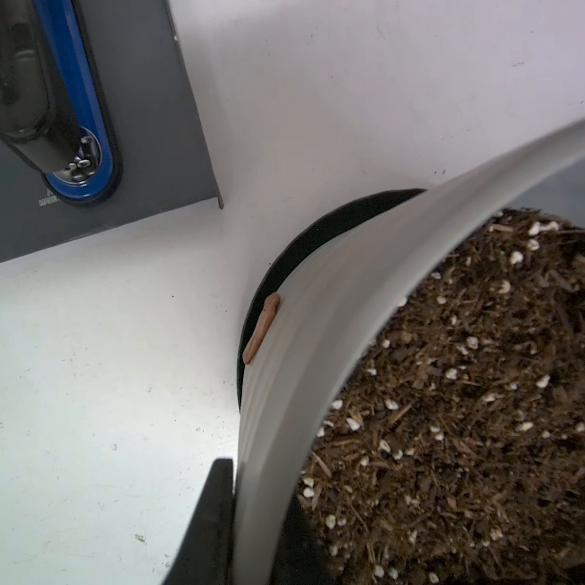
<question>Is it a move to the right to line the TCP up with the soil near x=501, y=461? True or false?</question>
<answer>true</answer>
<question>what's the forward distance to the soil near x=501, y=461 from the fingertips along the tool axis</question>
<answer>2.9 cm</answer>
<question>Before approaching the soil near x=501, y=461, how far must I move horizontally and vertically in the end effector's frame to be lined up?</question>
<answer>10.5 cm to the right, then 3.4 cm down</answer>
